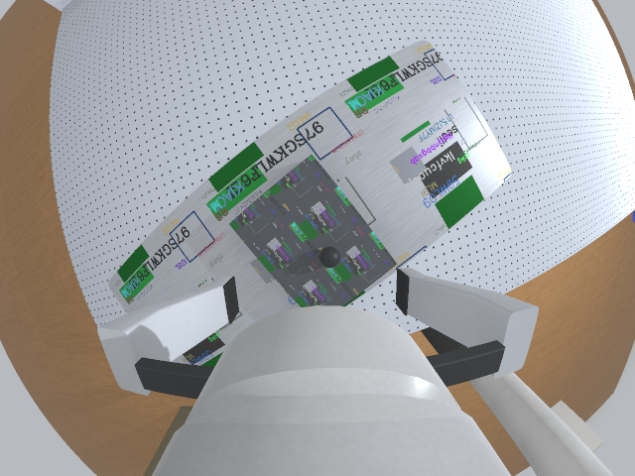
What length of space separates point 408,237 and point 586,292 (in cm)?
248.9

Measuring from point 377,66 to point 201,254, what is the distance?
0.380 meters

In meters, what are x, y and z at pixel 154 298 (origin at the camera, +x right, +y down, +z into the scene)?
(-0.272, 0.102, 0.367)

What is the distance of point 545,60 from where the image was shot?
1.015 ft

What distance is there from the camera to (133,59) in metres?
0.299

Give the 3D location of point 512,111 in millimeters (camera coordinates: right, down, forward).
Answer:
(345, -224, 332)

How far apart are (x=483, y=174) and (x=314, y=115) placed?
278 millimetres

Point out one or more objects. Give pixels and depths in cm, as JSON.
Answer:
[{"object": "box", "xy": [309, 228], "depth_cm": 31.4}, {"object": "ball", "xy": [329, 257], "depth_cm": 29.4}]

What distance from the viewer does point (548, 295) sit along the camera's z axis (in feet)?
4.381

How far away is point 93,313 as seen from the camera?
373mm

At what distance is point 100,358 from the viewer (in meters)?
1.332

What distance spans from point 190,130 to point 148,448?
2.842 metres

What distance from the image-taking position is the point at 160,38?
0.296 meters

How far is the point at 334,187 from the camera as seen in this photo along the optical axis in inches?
12.09

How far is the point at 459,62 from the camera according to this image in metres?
0.318

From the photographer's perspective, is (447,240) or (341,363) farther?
(447,240)

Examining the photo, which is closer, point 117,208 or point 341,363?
point 341,363
